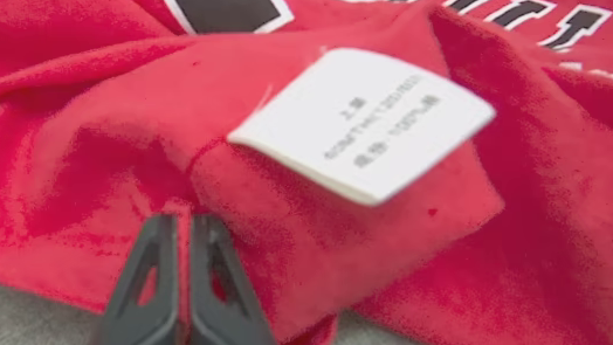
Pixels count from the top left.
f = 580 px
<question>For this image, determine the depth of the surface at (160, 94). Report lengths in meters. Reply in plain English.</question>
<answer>The z-distance from the camera to the surface at (160, 94) is 0.116 m.</answer>
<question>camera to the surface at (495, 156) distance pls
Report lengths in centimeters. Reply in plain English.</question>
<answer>The depth of the surface at (495, 156) is 13.4 cm.</answer>
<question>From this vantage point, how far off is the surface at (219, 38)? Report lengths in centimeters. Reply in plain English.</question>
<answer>The surface at (219, 38) is at a depth of 13.3 cm.</answer>
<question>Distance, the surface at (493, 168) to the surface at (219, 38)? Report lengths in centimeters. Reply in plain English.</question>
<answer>The 3D distance between the surface at (493, 168) and the surface at (219, 38) comes to 6.6 cm.</answer>
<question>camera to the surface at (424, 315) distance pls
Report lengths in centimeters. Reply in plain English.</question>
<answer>The surface at (424, 315) appears at a camera distance of 13.8 cm.</answer>
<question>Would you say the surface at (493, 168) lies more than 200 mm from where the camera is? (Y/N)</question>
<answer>N</answer>
